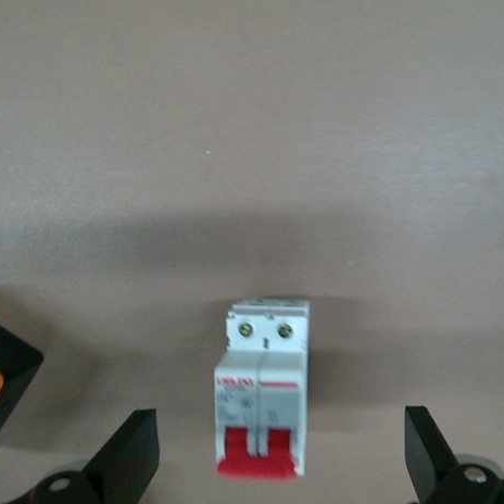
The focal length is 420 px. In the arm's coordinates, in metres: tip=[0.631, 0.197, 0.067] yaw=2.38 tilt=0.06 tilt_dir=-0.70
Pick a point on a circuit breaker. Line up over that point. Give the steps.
Circuit breaker: pixel (262, 389)
Going straight down, the gripper lands at: (284, 403)
Gap right in the image ≈ -0.008 m
Gap up in the image ≈ 0.006 m
Image right, in the arm's axes = (cos(yaw), sin(yaw)) = (cos(2.38), sin(2.38)) = (-0.724, 0.690)
Image up, in the arm's axes = (-sin(yaw), cos(yaw)) = (-0.690, -0.724)
Move = gap right × image right + gap up × image up = -0.008 × (-0.724, 0.690) + 0.006 × (-0.690, -0.724) = (0.002, -0.010) m
New position = tip + move = (0.631, 0.197) + (0.002, -0.010) = (0.633, 0.187) m
Length of the move = √(0.002² + (-0.010)²) = 0.010 m
Lined up to begin with (within 0.02 m)? 0.010 < 0.02, so yes
